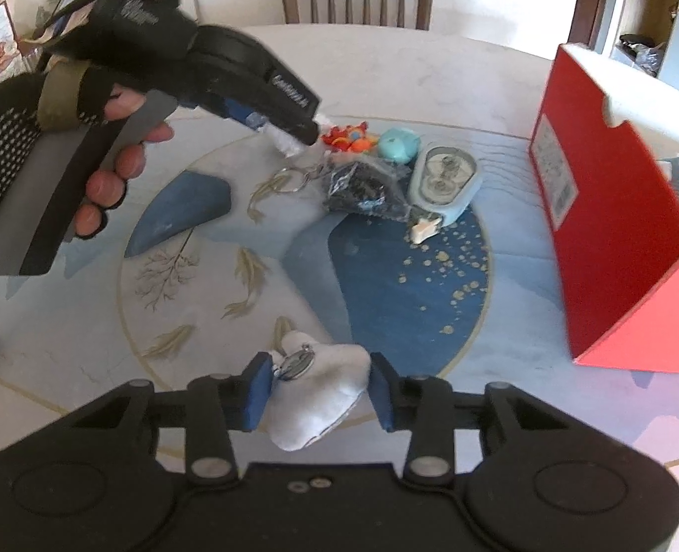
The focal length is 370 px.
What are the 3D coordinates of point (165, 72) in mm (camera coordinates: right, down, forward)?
(-75, -89, 131)

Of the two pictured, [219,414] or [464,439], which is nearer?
[219,414]

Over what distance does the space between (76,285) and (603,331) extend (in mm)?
319

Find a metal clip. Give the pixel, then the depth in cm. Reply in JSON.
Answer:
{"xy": [294, 362], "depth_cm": 13.5}

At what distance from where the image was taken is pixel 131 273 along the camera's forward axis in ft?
0.705

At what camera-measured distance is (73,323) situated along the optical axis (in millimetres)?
192

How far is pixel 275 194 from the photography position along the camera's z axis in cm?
25.4

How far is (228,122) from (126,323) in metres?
0.211

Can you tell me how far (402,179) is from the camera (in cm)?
24.4

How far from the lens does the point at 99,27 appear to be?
0.092m

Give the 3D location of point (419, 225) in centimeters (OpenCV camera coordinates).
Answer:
(4.9, -3.1, 22.0)

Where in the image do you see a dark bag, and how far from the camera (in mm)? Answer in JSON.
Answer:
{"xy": [361, 186], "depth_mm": 219}

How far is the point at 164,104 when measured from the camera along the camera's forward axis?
156mm

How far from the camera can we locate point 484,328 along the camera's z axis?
0.629 feet

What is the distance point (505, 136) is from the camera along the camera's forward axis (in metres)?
0.301

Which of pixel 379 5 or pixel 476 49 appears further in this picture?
pixel 379 5

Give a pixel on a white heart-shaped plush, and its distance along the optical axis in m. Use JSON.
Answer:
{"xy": [320, 407], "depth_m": 0.125}

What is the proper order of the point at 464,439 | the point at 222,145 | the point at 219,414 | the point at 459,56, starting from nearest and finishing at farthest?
the point at 219,414 < the point at 464,439 < the point at 222,145 < the point at 459,56

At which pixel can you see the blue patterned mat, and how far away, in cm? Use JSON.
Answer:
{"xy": [404, 283], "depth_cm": 21.0}

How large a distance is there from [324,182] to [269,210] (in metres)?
0.042

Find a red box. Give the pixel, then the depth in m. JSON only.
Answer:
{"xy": [618, 213], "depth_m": 0.147}

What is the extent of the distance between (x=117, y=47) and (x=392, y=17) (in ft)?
3.652
